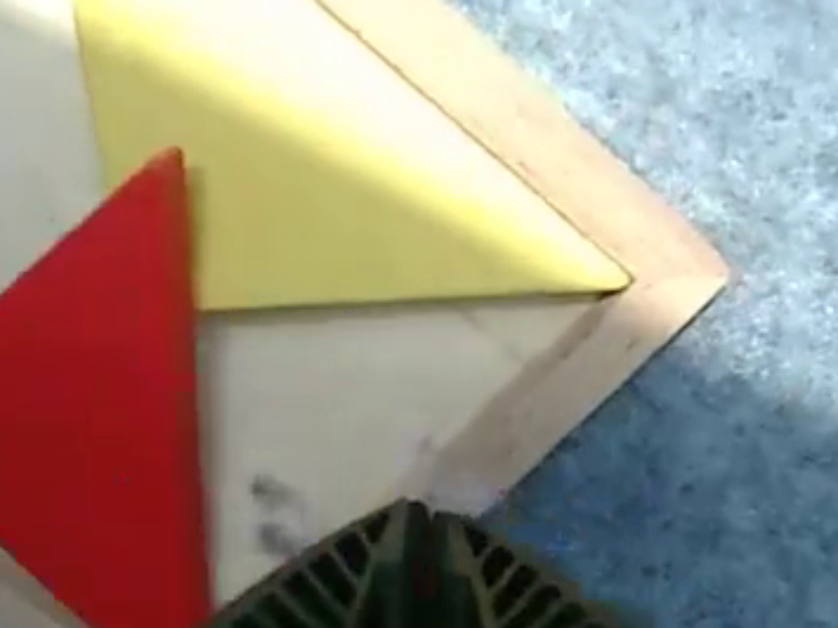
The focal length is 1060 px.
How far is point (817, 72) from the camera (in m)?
0.142
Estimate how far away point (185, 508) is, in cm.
15.7
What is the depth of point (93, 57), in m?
0.137
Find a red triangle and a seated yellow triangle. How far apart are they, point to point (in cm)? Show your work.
Red triangle: at (48, 419), depth ≈ 15.0 cm
Seated yellow triangle: at (341, 192), depth ≈ 14.0 cm
Offset across the image ≈ 5.2 cm
Depth offset = 15.0 - 14.0 = 1.0 cm
Straight-line distance = √(offset across the image² + depth offset²) = √(5.2² + 1.0²) = 5.3 cm
